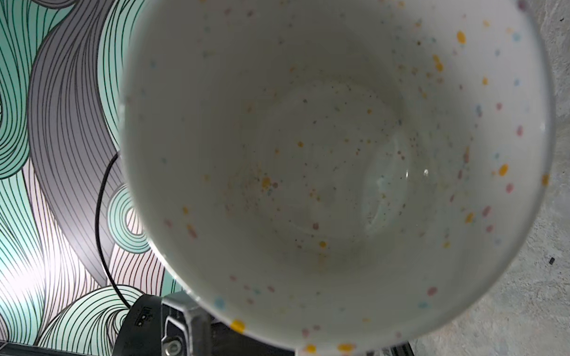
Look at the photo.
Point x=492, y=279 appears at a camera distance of 2.2 in.
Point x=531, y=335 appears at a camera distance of 11.1 in.
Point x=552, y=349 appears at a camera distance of 10.0 in.
